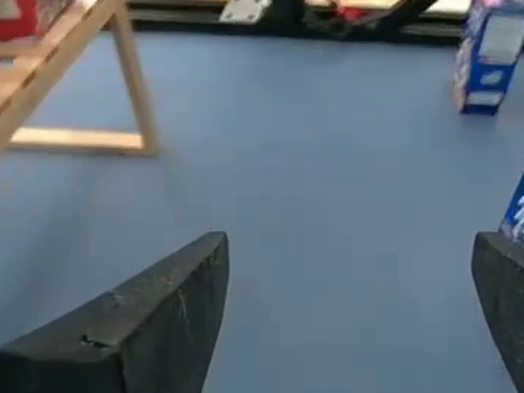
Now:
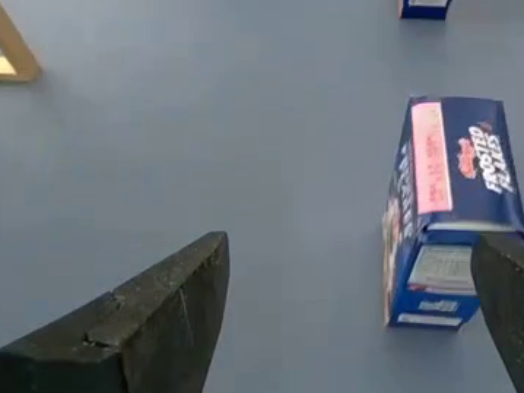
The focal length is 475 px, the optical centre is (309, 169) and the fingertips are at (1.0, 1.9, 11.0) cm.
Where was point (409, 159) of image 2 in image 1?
out of view
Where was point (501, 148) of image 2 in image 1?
out of view
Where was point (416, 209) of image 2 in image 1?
out of view
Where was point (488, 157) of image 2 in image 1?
out of view
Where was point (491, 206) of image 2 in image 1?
out of view
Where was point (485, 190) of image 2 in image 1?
out of view
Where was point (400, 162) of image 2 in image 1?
[516, 212]
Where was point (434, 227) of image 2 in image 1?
out of view
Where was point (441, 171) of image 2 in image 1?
out of view
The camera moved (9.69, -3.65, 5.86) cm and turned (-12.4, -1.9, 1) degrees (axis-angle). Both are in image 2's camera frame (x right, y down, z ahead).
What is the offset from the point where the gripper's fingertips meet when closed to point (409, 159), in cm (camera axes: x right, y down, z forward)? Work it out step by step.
In image 1: out of view, so can't triangulate
Estimated depth ~ 20.6 cm
Right of the camera = (x - centre x) * depth / focal length = (409 - 309) * 20.6 / 475 = 4.3 cm
Down from the camera = (y - centre y) * depth / focal length = (159 - 169) * 20.6 / 475 = -0.4 cm
From the fingertips = (right, down, depth) - fingertips = (4.3, -0.4, 20.6) - (1.0, 1.9, 11.0) = (3.3, -2.3, 9.6) cm
Between the fingers? no
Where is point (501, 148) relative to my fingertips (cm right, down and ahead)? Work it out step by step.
In image 1: out of view, so can't triangulate
Estimated depth ~ 19.1 cm
Right of the camera = (x - centre x) * depth / focal length = (501 - 309) * 19.1 / 475 = 7.7 cm
Down from the camera = (y - centre y) * depth / focal length = (148 - 169) * 19.1 / 475 = -0.8 cm
From the fingertips = (right, down, depth) - fingertips = (7.7, -0.8, 19.1) - (1.0, 1.9, 11.0) = (6.7, -2.7, 8.1) cm
Between the fingers? no
